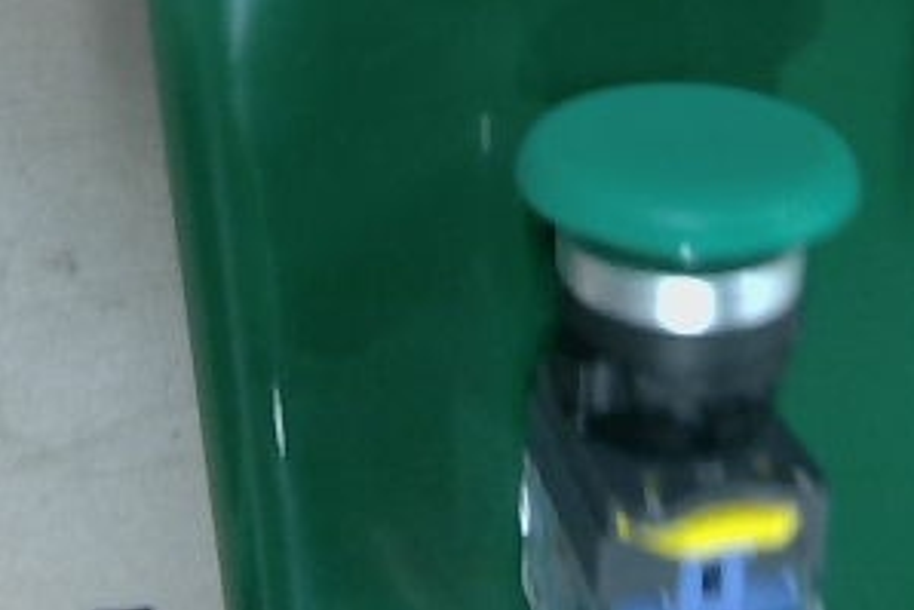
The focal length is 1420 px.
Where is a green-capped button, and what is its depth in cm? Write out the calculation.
Location: (697, 179)
Endpoints: (519, 176), (857, 176)
Size in the image = 857 - 519 = 338 px
Physical size ≈ 4.2 cm
Distance from the camera = focal length · physical size / size in the image = 1420 · 4.2 / 338 = 17.6 cm
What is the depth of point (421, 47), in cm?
17.2
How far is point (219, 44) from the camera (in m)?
0.168
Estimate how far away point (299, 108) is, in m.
0.172
